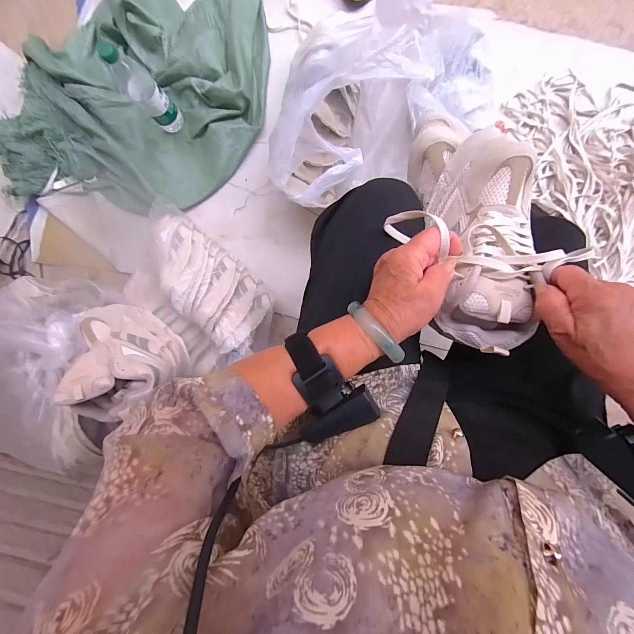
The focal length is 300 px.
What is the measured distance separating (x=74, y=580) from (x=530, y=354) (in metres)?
0.439

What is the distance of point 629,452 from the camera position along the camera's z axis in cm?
23.7

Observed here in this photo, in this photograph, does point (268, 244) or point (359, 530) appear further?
point (268, 244)

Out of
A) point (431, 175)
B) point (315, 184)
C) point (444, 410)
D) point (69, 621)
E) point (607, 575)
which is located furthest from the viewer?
point (315, 184)

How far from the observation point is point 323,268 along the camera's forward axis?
367 millimetres

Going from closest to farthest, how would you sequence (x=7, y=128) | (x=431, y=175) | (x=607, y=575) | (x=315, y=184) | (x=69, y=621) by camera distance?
(x=69, y=621)
(x=607, y=575)
(x=431, y=175)
(x=315, y=184)
(x=7, y=128)

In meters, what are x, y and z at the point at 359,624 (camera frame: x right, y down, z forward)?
(0.018, 0.131, 0.130)

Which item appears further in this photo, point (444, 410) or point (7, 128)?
point (7, 128)

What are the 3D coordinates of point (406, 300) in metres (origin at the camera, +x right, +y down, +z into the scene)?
(0.072, -0.014, 0.244)

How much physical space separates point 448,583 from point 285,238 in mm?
736

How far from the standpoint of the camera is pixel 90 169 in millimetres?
789

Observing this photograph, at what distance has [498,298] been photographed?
0.952 feet

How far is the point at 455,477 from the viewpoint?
21.2 centimetres

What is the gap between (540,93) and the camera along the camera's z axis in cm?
71.9

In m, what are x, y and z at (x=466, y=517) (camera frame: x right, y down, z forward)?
(0.085, 0.114, 0.174)

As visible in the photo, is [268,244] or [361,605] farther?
[268,244]

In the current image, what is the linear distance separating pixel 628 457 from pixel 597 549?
0.330 feet

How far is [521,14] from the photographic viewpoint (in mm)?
733

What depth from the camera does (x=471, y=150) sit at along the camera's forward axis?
0.347 m

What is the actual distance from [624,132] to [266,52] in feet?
2.878

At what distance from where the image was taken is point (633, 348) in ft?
0.751

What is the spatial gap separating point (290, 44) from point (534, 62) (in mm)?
582

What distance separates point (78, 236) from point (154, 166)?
0.294 meters
